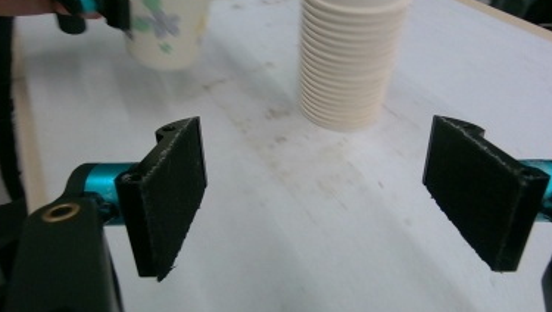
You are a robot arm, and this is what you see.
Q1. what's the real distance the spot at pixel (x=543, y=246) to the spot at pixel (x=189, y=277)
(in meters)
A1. 0.213 metres

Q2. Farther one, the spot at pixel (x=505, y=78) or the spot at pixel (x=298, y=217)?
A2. the spot at pixel (x=505, y=78)

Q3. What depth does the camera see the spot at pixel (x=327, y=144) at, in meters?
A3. 0.248 metres

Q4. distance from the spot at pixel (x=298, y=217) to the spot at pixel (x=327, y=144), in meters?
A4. 0.069 metres

